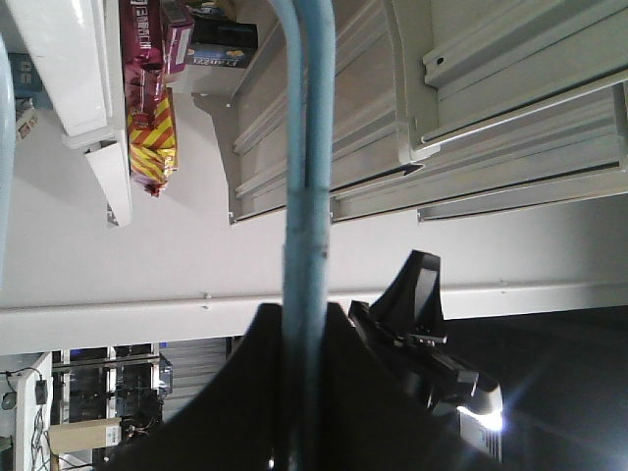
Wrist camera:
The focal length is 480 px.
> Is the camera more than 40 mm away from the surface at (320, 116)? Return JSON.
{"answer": true}
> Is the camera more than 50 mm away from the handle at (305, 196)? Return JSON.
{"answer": true}
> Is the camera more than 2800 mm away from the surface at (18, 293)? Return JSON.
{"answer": false}
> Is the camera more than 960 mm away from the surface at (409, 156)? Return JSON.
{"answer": false}
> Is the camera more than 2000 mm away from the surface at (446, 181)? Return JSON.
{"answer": false}
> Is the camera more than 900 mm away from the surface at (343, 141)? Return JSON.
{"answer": false}
